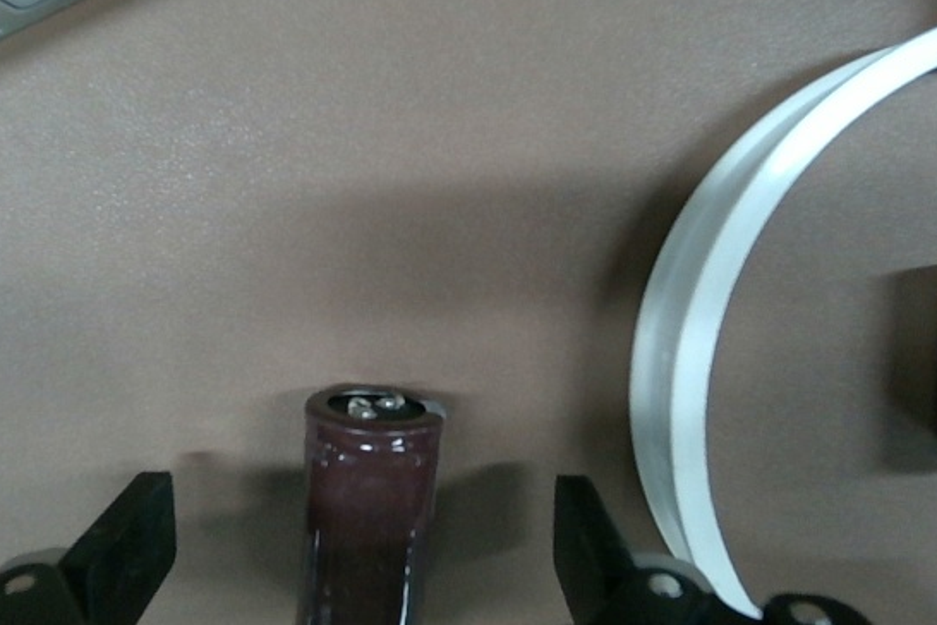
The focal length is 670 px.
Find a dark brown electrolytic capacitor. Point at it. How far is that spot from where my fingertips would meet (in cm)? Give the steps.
Where the fingertips would meet: at (363, 513), depth ≈ 16.4 cm
Dark brown electrolytic capacitor: at (371, 435), depth ≈ 13.0 cm
Ahead = object depth − fingertip depth = 13.0 − 16.4 = -3.4 cm
Right of the fingertips ≈ 0.4 cm
Down from the fingertips ≈ -2.8 cm
Straight-line distance = √(ahead² + right² + down²) = √((-3.4)² + 0.4² + (-2.8)²) = 4.4 cm
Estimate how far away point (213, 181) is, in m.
0.15
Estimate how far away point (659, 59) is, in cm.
15.2
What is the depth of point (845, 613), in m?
0.10
